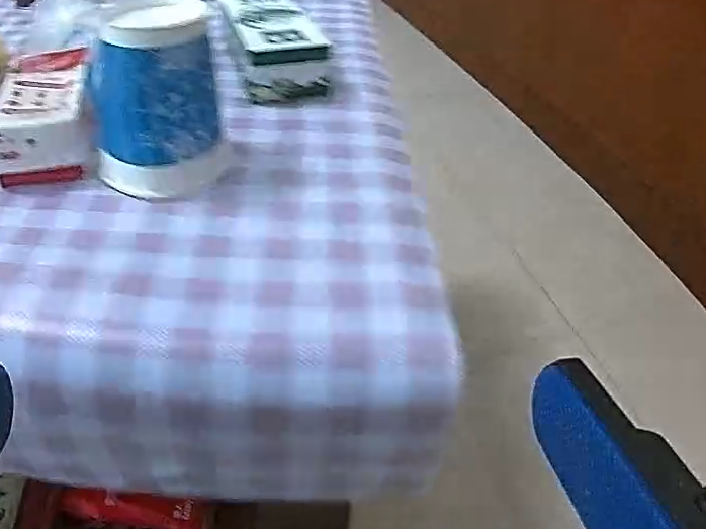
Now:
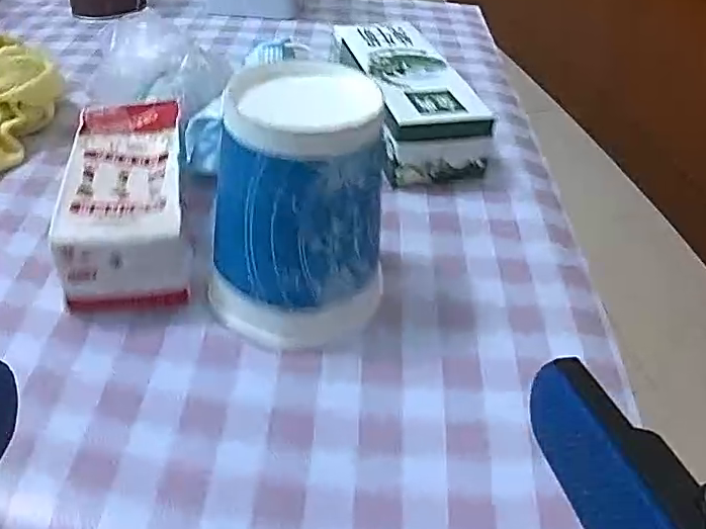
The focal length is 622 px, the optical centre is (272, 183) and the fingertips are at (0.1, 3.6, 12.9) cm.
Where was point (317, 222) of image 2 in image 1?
[159, 95]
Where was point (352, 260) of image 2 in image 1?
[193, 127]
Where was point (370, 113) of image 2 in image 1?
[193, 20]
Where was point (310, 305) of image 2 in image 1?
[165, 163]
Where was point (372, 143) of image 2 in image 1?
[198, 37]
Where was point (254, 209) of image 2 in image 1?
[121, 93]
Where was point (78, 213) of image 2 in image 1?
[6, 114]
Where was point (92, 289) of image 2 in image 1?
[16, 167]
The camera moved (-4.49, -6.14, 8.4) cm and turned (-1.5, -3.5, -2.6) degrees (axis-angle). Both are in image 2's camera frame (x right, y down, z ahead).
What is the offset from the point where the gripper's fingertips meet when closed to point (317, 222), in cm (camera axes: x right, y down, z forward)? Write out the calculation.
Same point in image 1: (159, 95)
Lens distortion: small
With the camera's turn undone = (159, 95) rotated by (1.5, 3.5, 2.6) degrees = (202, 75)
Shift in y = 75 - 222 = -147 px
Pixels from centre = 75 - 183 = -108 px
Depth = (focal length * move down - pixels from centre * move ahead) / shift = (622 * (-6.14) - (-108) * 8.4) / (-147) = (-3819.08 - (-907.2)) / (-147) = -2911.88 / (-147) = 19.8 cm
Right of the camera = (x - centre x) * depth / focal length = (317 - 272) * 19.8 / 622 = 1.4 cm
Down from the camera = (y - centre y) * depth / focal length = (222 - 183) * 19.8 / 622 = 1.2 cm
Offset = (right, down, depth) - fingertips = (1.4, 1.2, 19.8) - (0.1, 3.6, 12.9) = (1.3, -2.4, 6.9) cm
Between the fingers? no
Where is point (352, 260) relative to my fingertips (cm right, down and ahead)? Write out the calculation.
Same point in image 1: (193, 127)
Lens distortion: small
With the camera's turn undone = (193, 127) rotated by (1.5, 3.5, 2.6) degrees = (234, 108)
Shift in y = 108 - 260 = -152 px
Pixels from centre = 108 - 183 = -75 px
Depth = (focal length * move down - pixels from centre * move ahead) / shift = (622 * (-6.14) - (-75) * 8.4) / (-152) = (-3819.08 - (-630)) / (-152) = -3189.08 / (-152) = 21.0 cm
Right of the camera = (x - centre x) * depth / focal length = (352 - 272) * 21.0 / 622 = 2.7 cm
Down from the camera = (y - centre y) * depth / focal length = (260 - 183) * 21.0 / 622 = 2.6 cm
Offset = (right, down, depth) - fingertips = (2.7, 2.6, 21.0) - (0.1, 3.6, 12.9) = (2.6, -1.0, 8.1) cm
Between the fingers? no
